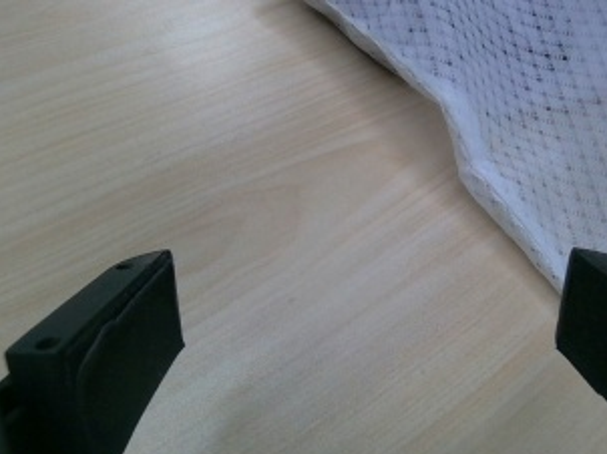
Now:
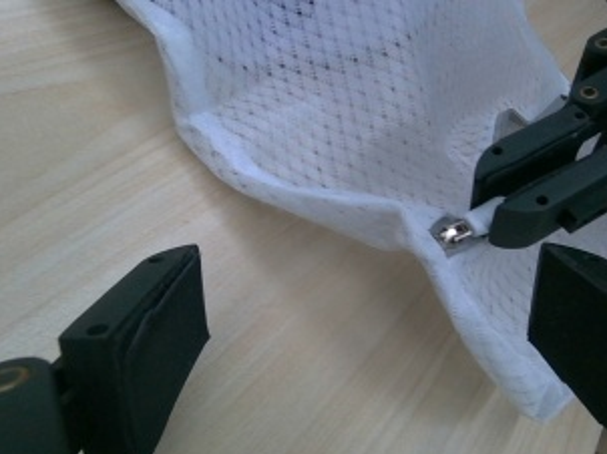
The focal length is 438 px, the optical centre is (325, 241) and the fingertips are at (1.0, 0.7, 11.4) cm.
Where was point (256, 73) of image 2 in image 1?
[521, 120]
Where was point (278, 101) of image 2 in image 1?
[545, 146]
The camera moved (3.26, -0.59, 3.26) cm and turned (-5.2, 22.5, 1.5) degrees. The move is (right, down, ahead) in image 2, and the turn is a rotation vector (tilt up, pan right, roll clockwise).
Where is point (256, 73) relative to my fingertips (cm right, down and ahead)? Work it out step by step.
In image 1: (521, 120)
Lens distortion: small
Corrected for the turn = (521, 120) rotated by (5.2, -22.5, -1.5) degrees = (336, 86)
Parallax in x = 336 - 256 = 80 px
Pixels from centre = 336 - 325 = 11 px
Depth = (focal length * move right - pixels from centre * move ahead) / parallax = (438 * 3.26 - 11 * 3.26) / 80 = (1427.88 - 35.86) / 80 = 1392.02 / 80 = 17.4 cm
Right of the camera = (x - centre x) * depth / focal length = (256 - 325) * 17.4 / 438 = -2.7 cm
Down from the camera = (y - centre y) * depth / focal length = (73 - 241) * 17.4 / 438 = -6.7 cm
From the fingertips = (right, down, depth) - fingertips = (-2.7, -6.7, 17.4) - (1.0, 0.7, 11.4) = (-3.7, -7.4, 6.0) cm
Between the fingers? no
